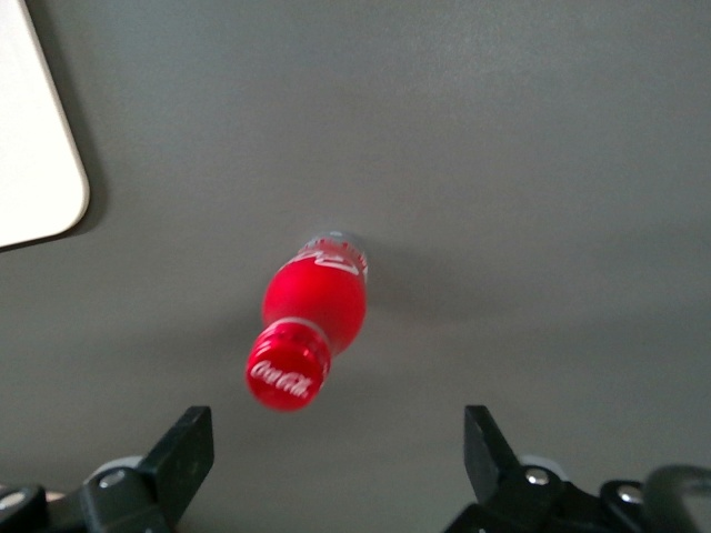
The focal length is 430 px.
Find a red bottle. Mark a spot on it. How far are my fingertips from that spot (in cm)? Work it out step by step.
Where the fingertips would meet: pixel (333, 414), depth ~ 15.5 cm
Red bottle: pixel (314, 299), depth ~ 17.7 cm
Forward = object depth - fingertip depth = 17.7 - 15.5 = 2.2 cm
Right of the fingertips ~ -0.9 cm
Down from the fingertips ~ -4.0 cm
Distance = sqrt(forward**2 + right**2 + down**2) = sqrt(2.2**2 + (-0.9)**2 + (-4.0)**2) = 4.7 cm
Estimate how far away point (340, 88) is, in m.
0.294
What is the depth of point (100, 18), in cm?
28.4
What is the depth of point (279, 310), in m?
0.170
